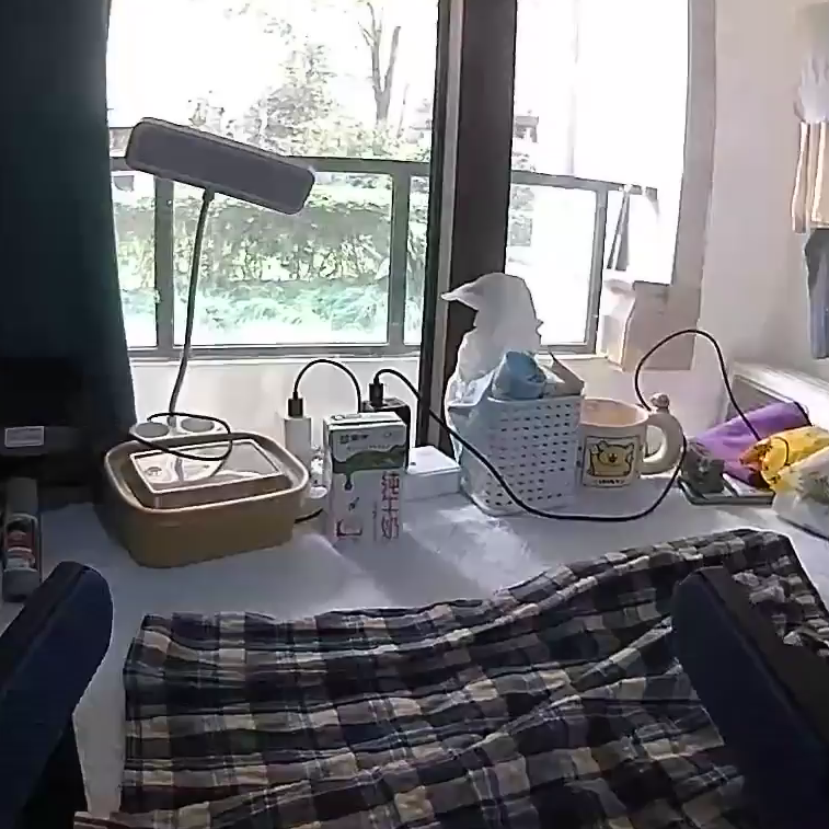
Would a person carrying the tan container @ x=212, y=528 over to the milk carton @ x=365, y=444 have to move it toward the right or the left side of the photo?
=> right
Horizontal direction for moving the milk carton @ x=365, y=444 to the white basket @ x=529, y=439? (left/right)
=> right
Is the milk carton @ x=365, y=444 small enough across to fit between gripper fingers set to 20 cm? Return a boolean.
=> True
